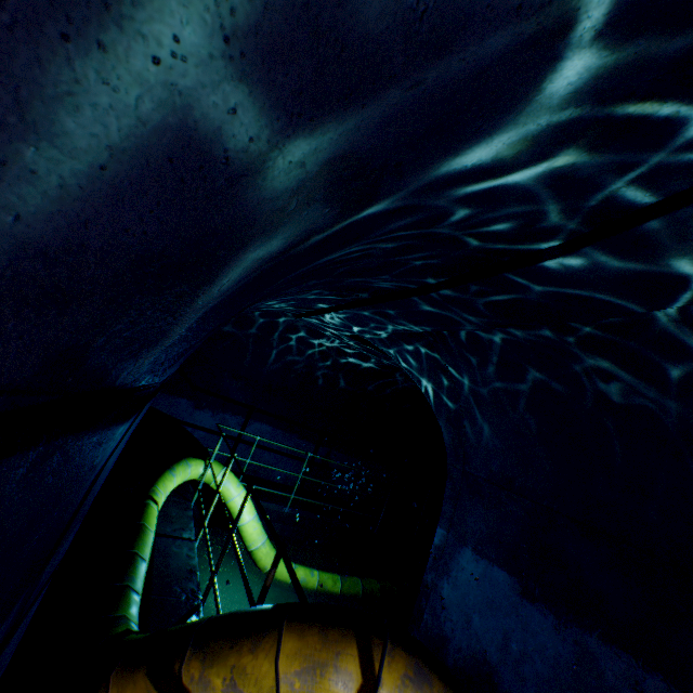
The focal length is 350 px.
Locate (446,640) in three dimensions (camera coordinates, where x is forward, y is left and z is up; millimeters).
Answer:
(4594, -1328, -3898)

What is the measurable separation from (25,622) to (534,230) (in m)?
3.61

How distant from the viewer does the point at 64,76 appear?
1.27 feet

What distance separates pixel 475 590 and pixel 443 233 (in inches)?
186

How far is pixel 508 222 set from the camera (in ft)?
6.42

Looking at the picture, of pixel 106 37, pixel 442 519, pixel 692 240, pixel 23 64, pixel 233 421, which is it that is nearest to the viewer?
pixel 23 64

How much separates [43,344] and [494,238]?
2295 millimetres

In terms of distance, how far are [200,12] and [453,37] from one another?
1.57 feet

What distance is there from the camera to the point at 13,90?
368mm

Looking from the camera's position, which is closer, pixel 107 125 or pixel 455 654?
pixel 107 125

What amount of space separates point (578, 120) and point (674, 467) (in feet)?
10.9

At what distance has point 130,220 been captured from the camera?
552mm

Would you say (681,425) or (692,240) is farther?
(681,425)

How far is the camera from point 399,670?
1546mm

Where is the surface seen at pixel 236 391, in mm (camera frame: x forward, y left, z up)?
(8367, 2654, -1085)

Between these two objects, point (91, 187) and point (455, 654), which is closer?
point (91, 187)

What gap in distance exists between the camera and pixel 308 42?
530 mm

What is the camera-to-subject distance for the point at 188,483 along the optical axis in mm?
6719

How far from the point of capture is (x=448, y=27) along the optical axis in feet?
2.08

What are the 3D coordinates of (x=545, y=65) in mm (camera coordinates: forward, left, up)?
(839, -481, 681)

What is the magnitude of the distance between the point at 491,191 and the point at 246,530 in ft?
21.5

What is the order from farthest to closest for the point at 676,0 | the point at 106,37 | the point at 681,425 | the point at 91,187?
the point at 681,425, the point at 676,0, the point at 91,187, the point at 106,37

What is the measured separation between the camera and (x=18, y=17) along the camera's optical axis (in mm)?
337
